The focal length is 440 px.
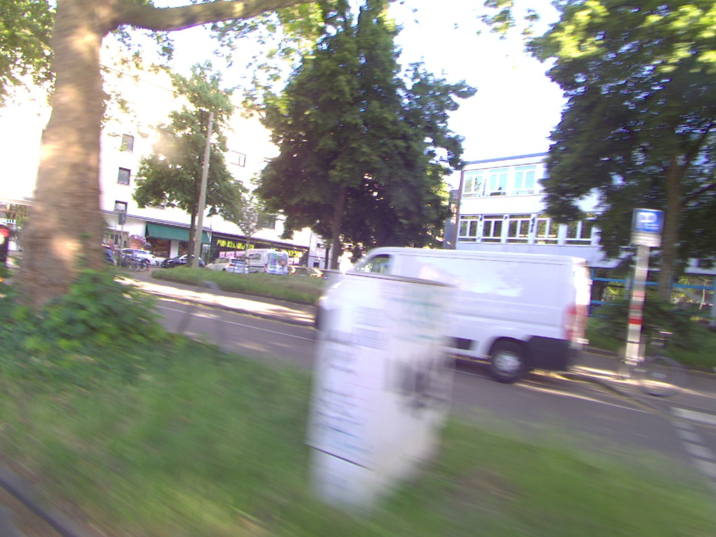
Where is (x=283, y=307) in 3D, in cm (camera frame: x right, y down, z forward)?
(-260, 133, 1545)

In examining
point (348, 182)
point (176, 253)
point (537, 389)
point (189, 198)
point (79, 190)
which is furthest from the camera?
point (176, 253)

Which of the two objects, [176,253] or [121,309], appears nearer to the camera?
[121,309]

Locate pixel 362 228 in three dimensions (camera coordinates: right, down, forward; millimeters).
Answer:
(204, -1863, 21487)

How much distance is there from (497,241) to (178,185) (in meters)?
29.7

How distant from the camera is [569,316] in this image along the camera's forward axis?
6.95 meters

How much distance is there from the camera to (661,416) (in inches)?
252

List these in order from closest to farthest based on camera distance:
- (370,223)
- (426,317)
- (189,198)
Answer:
(426,317)
(370,223)
(189,198)

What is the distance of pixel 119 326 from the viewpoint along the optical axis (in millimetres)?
5038

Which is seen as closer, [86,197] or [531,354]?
[86,197]

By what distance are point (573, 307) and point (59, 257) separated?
23.5ft

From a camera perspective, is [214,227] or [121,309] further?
[214,227]

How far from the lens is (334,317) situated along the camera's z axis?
2681 millimetres

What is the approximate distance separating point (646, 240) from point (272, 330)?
8045mm

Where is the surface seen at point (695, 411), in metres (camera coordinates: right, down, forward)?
(5.23, 2.14, 6.80)

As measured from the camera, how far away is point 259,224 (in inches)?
997

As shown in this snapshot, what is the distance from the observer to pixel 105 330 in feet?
16.0

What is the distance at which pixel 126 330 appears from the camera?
5.14m

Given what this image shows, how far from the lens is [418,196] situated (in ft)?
53.9

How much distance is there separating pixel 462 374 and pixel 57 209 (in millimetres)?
6462

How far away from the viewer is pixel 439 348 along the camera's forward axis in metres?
3.28

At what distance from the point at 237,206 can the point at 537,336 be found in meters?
21.0

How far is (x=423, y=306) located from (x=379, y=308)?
21.5 inches
